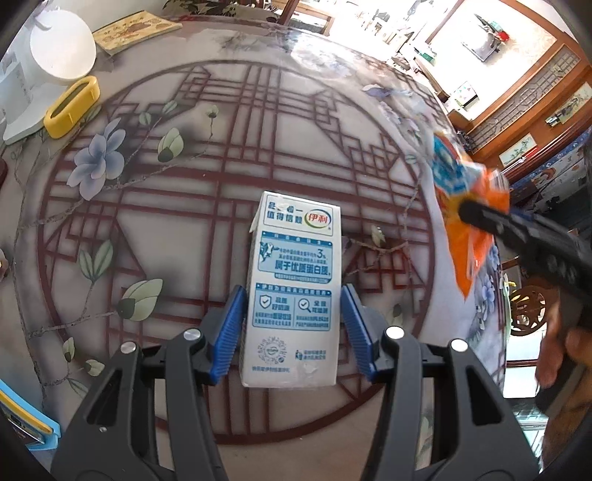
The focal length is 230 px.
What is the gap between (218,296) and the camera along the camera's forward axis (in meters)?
0.148

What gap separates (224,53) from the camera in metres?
0.252

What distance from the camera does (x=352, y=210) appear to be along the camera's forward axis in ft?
0.692

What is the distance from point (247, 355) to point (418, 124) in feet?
1.417

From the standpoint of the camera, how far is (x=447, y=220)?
14.8 centimetres

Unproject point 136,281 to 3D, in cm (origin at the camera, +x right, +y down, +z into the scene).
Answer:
(-11.3, 3.5, 13.2)

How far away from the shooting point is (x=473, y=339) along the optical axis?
21.1 cm

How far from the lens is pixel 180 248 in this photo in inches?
5.95

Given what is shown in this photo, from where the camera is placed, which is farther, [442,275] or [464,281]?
[442,275]

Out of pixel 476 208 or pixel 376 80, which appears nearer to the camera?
pixel 476 208

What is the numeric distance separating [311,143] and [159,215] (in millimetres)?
164

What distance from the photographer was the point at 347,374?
6.07 inches

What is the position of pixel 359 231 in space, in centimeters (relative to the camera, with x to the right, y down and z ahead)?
(5.9, -0.1, 20.5)

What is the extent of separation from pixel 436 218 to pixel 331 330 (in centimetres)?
22.8

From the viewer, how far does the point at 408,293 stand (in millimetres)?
199

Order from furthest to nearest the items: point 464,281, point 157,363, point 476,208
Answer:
point 464,281
point 476,208
point 157,363

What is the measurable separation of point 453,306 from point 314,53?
1.510ft

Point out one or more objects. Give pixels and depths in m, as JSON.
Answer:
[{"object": "round flower-patterned table", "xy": [148, 207], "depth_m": 0.152}]
